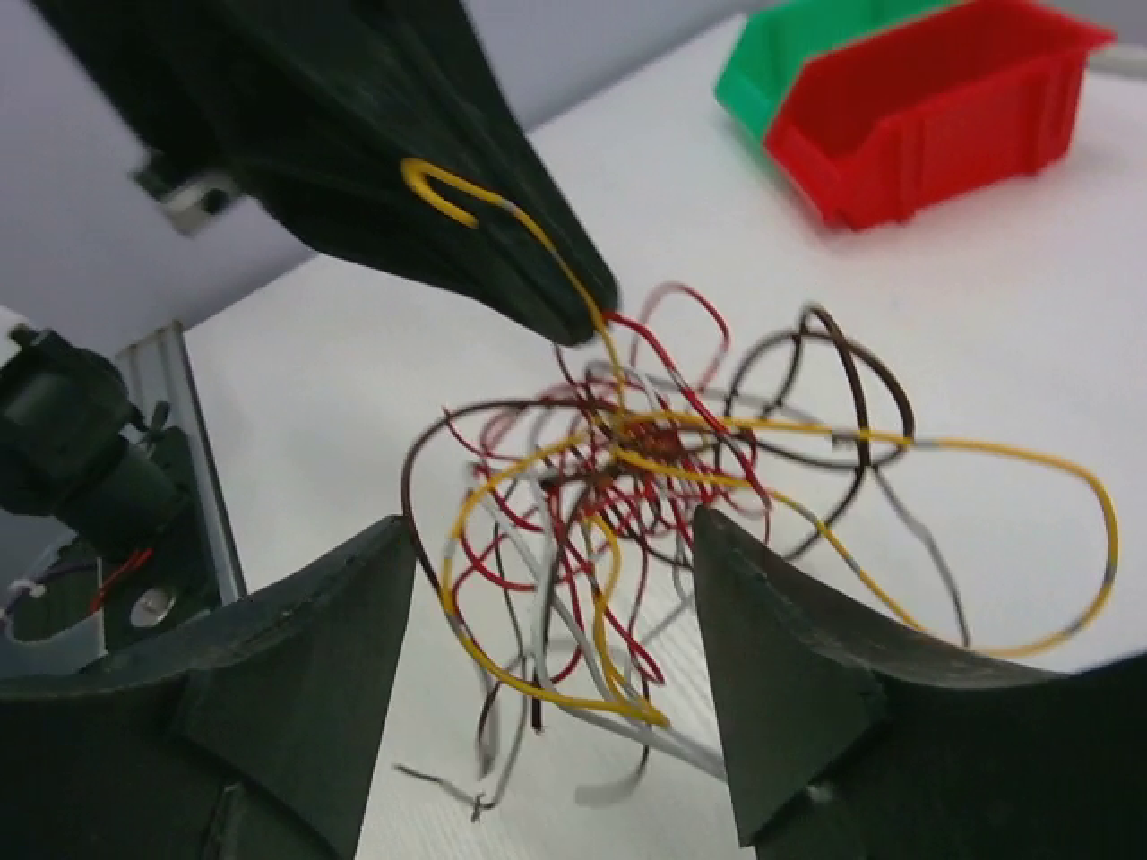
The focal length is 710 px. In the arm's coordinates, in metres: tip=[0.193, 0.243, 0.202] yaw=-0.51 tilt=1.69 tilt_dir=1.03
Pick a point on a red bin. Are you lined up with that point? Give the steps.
Red bin: at (954, 103)
Spot straight below the gripper: (699, 823)
Gap right in the image ~ 0.207 m
Gap up in the image ~ 0.330 m
Image right, in the arm's axes = (cos(yaw), sin(yaw)) = (cos(-0.51), sin(-0.51)) = (0.873, -0.488)
Image up, in the arm's axes = (-sin(yaw), cos(yaw)) = (0.488, 0.873)
Move = gap right * image right + gap up * image up = 0.207 * (0.873, -0.488) + 0.330 * (0.488, 0.873) = (0.342, 0.187) m
New position = tip + move = (0.193, 0.243) + (0.342, 0.187) = (0.535, 0.430) m
Distance to move = sqrt(0.342**2 + 0.187**2) = 0.390 m
Lined up (within 0.02 m)? 0.390 >= 0.02, so no
